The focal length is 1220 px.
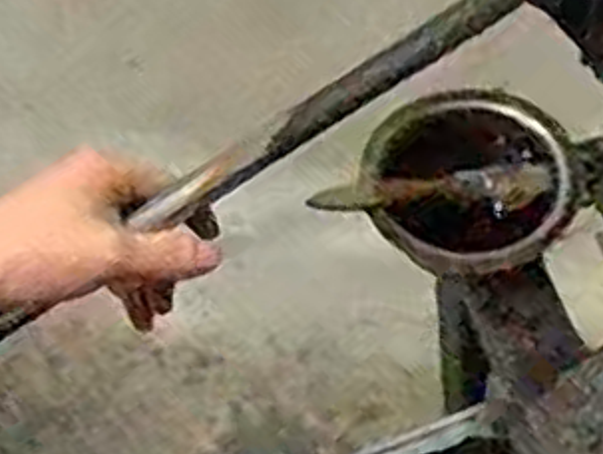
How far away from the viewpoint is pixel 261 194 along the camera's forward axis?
1512 millimetres

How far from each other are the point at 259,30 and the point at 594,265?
247 mm

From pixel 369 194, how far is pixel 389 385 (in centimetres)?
83.7

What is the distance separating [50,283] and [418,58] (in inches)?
8.26

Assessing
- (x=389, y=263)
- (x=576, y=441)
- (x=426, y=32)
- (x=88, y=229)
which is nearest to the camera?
(x=88, y=229)

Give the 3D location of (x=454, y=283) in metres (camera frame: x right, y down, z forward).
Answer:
(0.095, 0.035, 0.752)

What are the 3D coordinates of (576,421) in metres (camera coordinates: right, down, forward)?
(0.164, 0.116, 0.719)

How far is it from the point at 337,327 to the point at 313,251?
102 mm

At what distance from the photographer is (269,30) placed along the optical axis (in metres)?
0.729

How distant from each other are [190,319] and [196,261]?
1.013 meters

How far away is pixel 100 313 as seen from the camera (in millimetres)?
1609

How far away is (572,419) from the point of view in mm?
721

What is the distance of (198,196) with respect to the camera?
57.6 cm

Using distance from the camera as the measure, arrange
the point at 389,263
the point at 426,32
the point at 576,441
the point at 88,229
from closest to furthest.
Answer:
the point at 88,229 < the point at 426,32 < the point at 576,441 < the point at 389,263

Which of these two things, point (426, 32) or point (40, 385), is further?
point (40, 385)

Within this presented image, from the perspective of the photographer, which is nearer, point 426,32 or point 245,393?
point 426,32

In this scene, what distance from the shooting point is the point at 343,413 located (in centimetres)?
155.9

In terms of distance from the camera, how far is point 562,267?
2.411 ft

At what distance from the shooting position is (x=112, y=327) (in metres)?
1.602

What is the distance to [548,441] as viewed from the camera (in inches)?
28.55

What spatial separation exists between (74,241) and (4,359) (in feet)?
3.662

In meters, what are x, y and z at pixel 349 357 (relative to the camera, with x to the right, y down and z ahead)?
(0.062, 0.166, 1.563)

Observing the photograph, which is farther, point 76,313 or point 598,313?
point 76,313
